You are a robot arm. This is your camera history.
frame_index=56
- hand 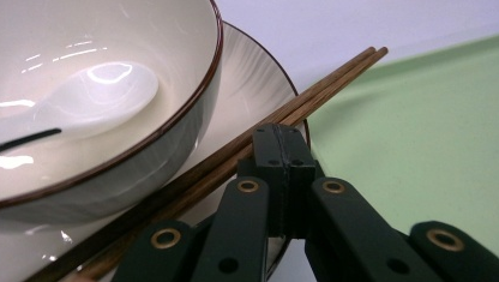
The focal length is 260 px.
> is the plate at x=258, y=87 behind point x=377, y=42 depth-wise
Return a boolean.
False
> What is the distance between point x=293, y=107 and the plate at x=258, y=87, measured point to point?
3.6 cm
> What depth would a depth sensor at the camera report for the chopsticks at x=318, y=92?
12.7 cm
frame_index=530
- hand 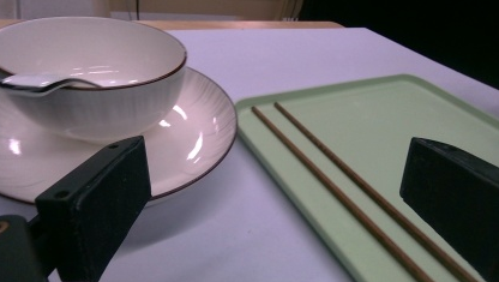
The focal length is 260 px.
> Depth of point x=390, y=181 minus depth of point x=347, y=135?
-4.1 cm
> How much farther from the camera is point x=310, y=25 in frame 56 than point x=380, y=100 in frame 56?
3.8 cm
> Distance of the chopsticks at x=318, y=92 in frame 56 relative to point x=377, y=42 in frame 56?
11.4 cm
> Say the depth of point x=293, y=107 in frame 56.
11.7 cm
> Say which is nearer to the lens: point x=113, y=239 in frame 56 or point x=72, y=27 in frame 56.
Point x=113, y=239 in frame 56
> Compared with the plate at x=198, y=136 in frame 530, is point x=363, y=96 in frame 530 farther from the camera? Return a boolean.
True
